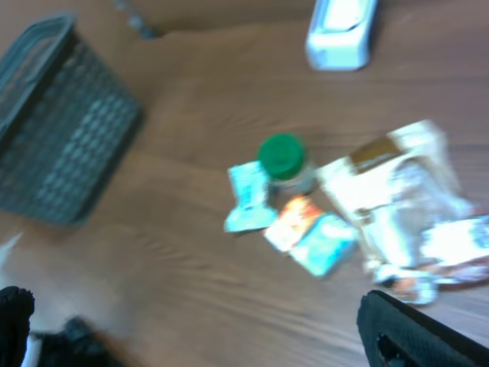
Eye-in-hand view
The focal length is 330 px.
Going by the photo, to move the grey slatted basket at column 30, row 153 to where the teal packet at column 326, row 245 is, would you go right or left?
Right.
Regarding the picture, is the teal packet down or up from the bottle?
Down.
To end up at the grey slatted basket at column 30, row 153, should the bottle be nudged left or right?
Left.
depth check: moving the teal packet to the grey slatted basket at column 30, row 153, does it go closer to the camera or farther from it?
Farther.
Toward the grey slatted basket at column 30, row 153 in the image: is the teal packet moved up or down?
Up.
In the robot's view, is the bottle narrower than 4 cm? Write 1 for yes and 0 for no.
0
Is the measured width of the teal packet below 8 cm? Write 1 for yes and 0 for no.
1
